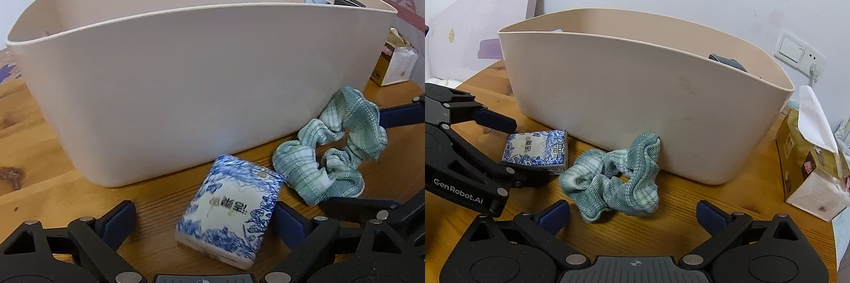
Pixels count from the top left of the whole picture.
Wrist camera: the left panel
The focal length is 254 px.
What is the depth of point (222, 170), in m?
0.156
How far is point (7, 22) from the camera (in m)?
0.364
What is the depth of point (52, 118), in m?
0.108
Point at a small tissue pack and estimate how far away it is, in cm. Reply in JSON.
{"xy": [232, 214], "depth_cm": 13.4}
